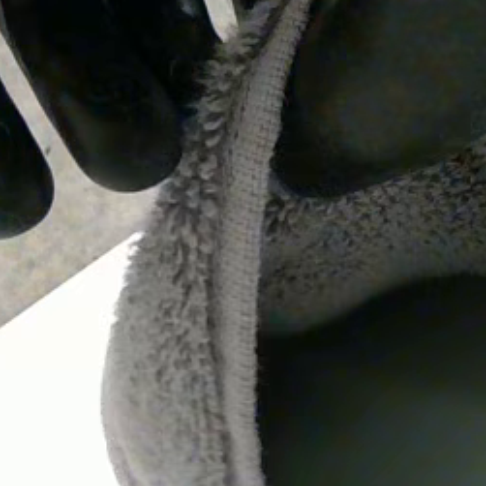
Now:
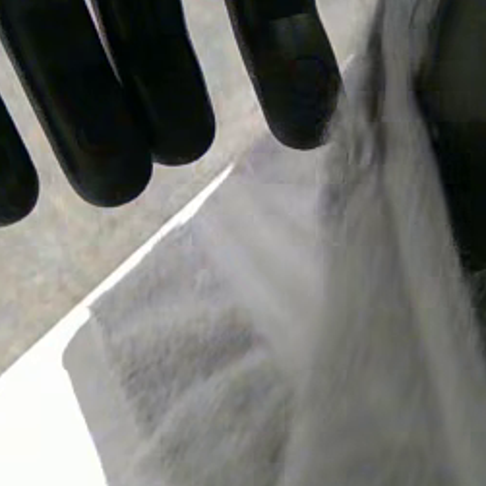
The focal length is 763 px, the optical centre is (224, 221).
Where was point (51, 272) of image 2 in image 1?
out of view
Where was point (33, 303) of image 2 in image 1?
out of view
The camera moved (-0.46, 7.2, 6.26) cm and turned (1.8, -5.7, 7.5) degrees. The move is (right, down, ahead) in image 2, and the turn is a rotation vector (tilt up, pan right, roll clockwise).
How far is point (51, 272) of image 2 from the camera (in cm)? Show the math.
Same point in image 1: out of view, so can't triangulate
Depth by eye ~ 58.4 cm
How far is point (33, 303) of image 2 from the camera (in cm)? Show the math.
Same point in image 1: out of view, so can't triangulate
Depth by eye ~ 58.3 cm
